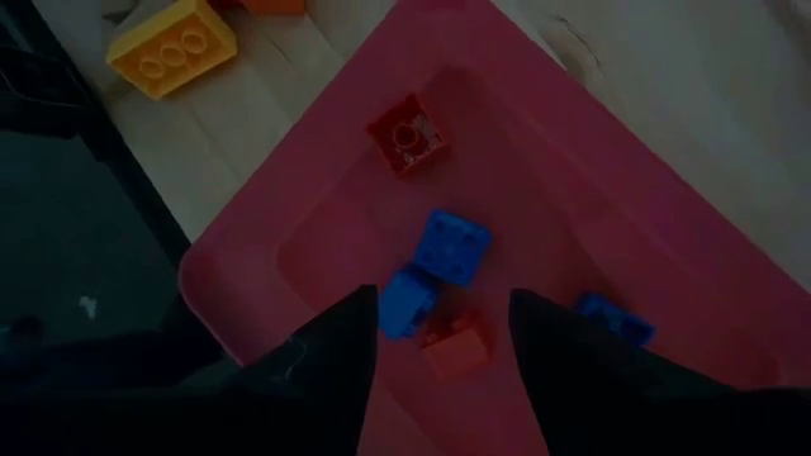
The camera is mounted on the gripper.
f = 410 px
<question>If the wrist camera were remounted upside down, on which side of the gripper would the yellow brick @ (172, 47) show up in its photos, left or right? Answer in JSON.</question>
<answer>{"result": "right"}</answer>
<question>Suppose a hand presses on the camera-view left side of the yellow brick @ (172, 47) and shoves it sideways; will the yellow brick @ (172, 47) go toward the gripper or away from the gripper? Answer in JSON.</question>
<answer>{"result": "toward the gripper"}</answer>
